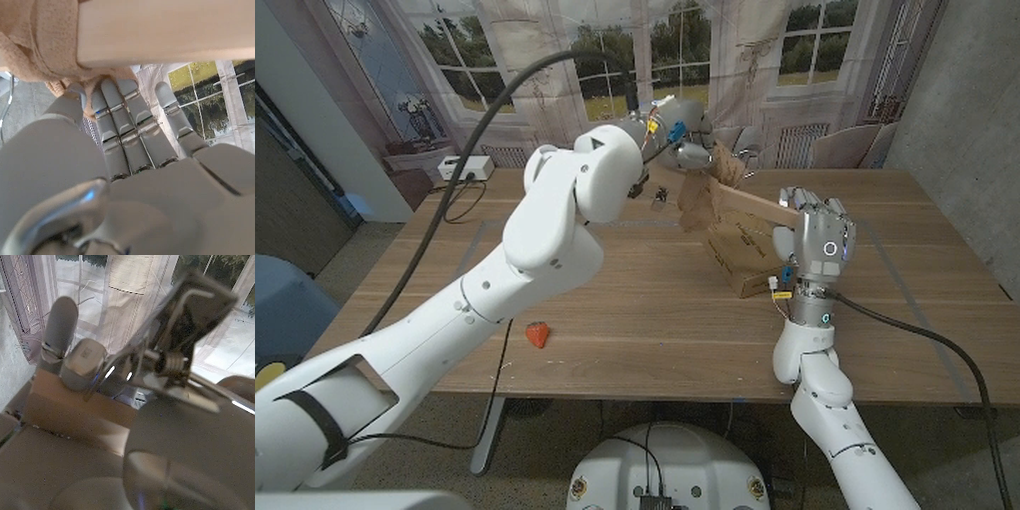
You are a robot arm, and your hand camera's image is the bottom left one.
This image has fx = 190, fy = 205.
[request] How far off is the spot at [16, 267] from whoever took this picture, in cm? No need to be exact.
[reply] 61 cm
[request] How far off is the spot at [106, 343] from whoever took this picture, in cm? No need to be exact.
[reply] 73 cm
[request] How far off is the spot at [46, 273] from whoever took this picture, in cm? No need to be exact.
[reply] 64 cm
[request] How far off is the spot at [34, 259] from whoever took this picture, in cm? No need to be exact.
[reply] 60 cm
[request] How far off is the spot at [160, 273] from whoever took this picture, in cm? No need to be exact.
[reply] 59 cm
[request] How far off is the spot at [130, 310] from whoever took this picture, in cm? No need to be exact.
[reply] 66 cm
